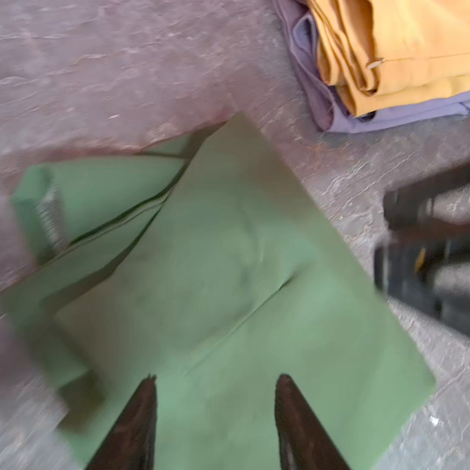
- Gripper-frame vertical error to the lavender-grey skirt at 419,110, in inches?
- It's 1.5in up.
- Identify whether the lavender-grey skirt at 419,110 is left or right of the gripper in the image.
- Right for the lavender-grey skirt at 419,110.
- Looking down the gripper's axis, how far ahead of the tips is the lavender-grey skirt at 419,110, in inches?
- 10.4in.
